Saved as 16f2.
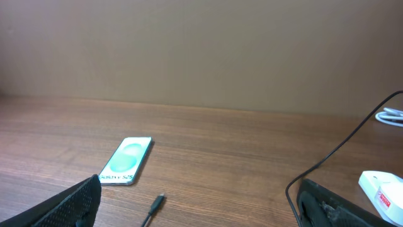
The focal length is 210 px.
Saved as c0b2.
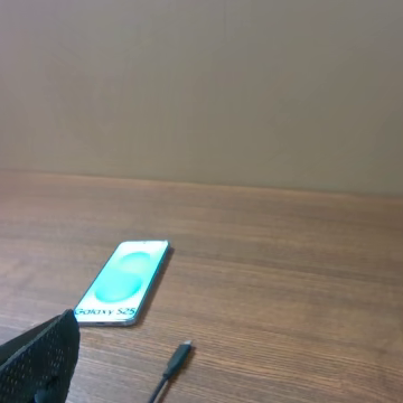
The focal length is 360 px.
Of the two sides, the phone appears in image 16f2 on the left.
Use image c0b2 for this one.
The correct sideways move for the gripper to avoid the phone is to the right.
